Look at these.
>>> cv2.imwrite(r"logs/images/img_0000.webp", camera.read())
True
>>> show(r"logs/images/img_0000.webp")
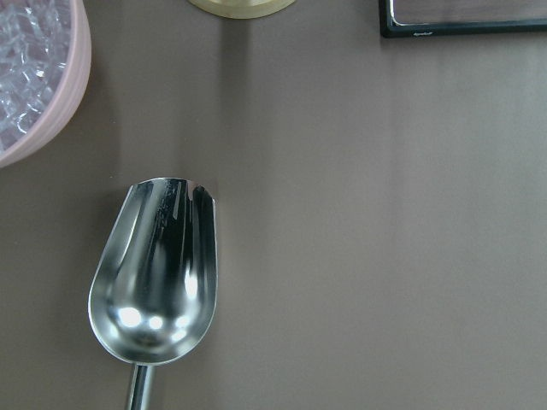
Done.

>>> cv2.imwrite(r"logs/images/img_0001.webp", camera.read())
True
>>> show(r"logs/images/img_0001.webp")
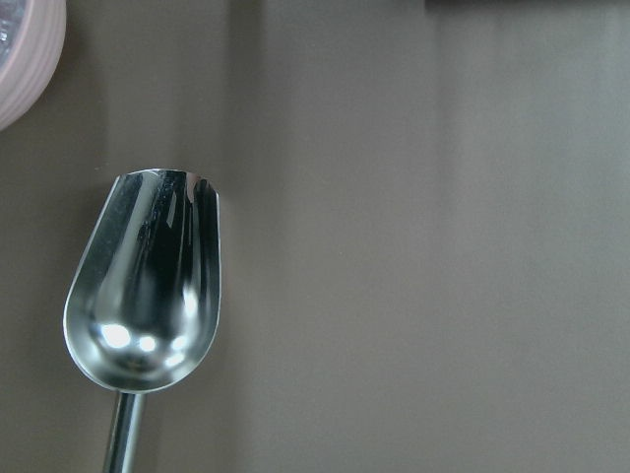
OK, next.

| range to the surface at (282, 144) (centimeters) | 33.0 |
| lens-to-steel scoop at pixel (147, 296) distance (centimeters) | 30.4 |
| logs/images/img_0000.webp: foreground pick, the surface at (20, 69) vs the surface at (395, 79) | surface at (20, 69) |
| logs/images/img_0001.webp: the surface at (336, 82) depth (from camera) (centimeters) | 32.8 |
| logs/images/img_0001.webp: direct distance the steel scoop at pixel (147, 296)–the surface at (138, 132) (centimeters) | 11.8 |
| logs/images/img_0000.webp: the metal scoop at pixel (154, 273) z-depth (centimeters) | 32.0 |
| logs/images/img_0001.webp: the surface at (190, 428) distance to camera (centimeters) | 33.7 |
